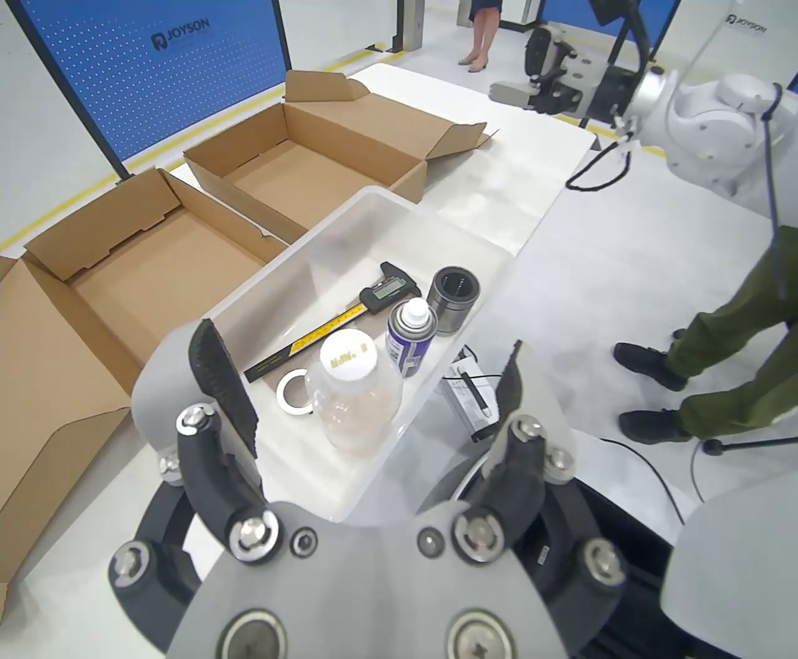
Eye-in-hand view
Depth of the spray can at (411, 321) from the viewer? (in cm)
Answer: It's 25.3 cm away.
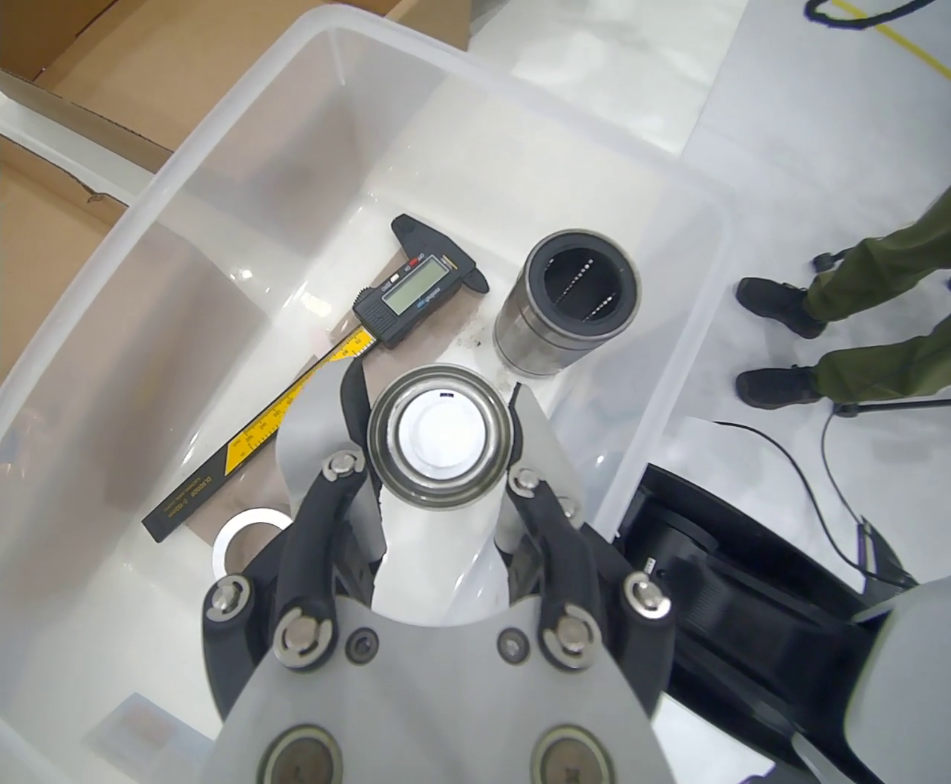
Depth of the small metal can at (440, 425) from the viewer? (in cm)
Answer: It's 10.8 cm away.
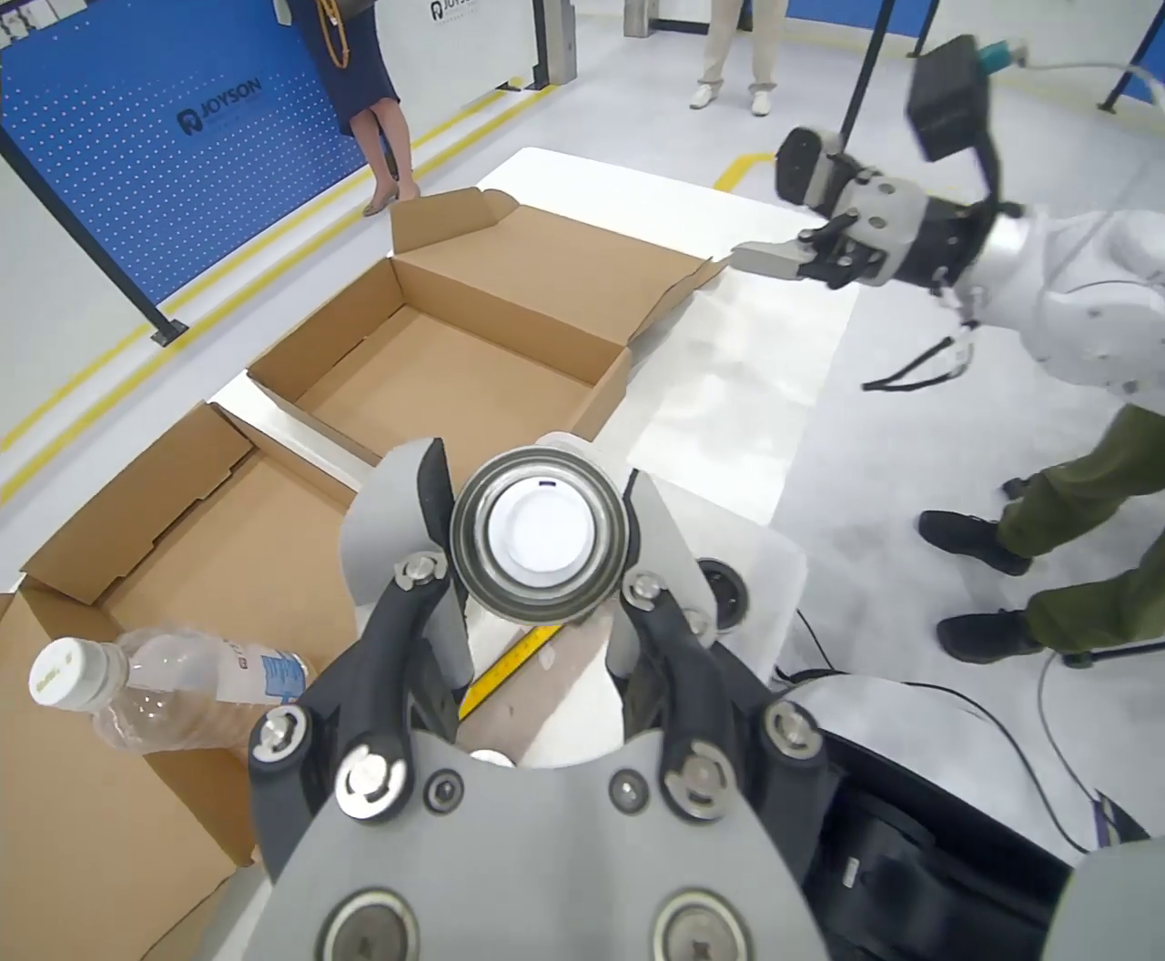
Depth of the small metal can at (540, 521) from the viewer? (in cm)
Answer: It's 11.3 cm away.
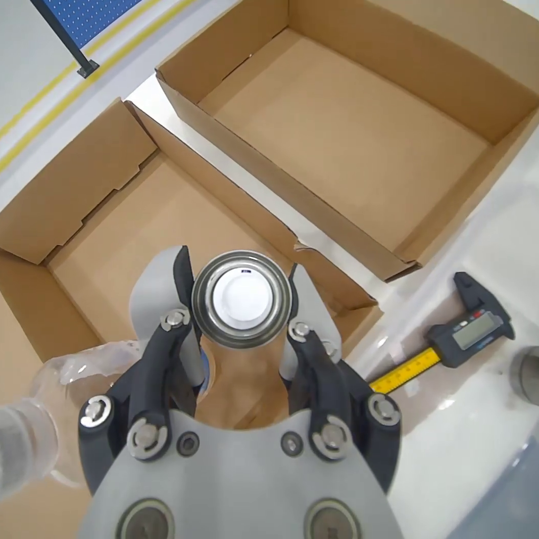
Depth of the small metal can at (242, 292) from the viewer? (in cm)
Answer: It's 11.1 cm away.
